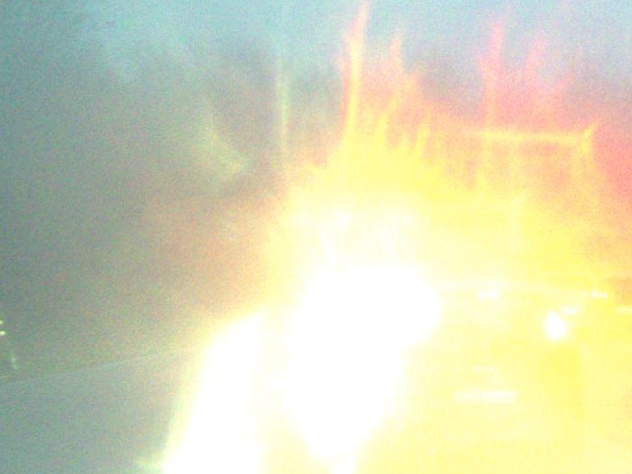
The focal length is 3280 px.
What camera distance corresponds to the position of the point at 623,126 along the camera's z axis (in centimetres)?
3415

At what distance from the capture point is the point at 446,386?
26.2 m

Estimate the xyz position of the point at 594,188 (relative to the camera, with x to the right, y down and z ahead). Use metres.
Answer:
(2.90, -0.51, 34.21)

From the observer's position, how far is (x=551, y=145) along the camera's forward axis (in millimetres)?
34260

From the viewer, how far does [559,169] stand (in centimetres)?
3413

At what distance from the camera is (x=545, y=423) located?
26.1 m

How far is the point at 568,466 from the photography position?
25998 mm

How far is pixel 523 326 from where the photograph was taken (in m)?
26.1

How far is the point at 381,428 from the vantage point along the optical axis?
26.2 metres

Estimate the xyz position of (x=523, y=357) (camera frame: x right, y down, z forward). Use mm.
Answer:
(1648, 956, 26064)

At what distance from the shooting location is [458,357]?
1029 inches

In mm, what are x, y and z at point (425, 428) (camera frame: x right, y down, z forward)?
(873, 1524, 26202)
